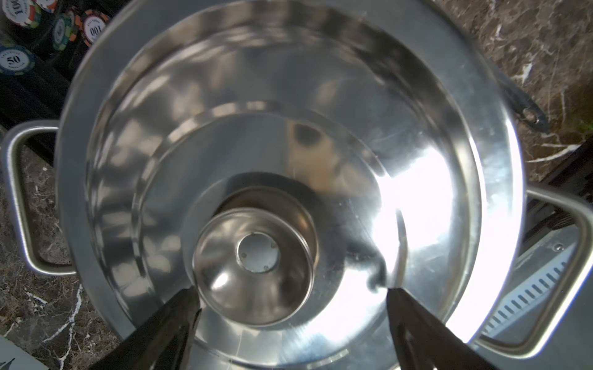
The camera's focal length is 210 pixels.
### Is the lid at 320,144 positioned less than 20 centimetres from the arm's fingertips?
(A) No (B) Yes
(B) Yes

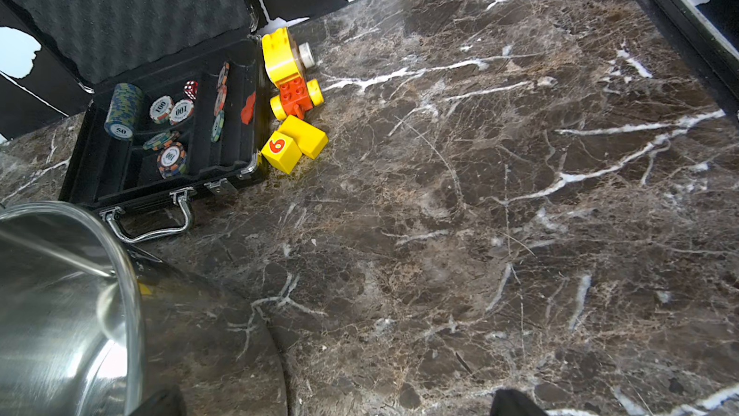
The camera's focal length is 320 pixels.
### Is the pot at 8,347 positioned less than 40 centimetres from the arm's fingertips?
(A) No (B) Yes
(B) Yes

